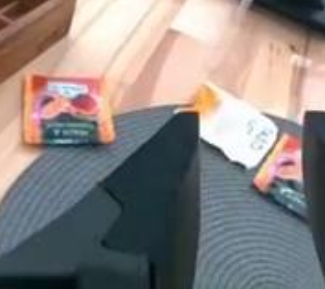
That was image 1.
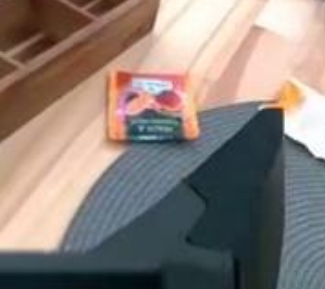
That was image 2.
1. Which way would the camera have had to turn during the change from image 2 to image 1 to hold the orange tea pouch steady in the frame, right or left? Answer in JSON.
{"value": "left"}
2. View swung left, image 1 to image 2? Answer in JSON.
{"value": "yes"}
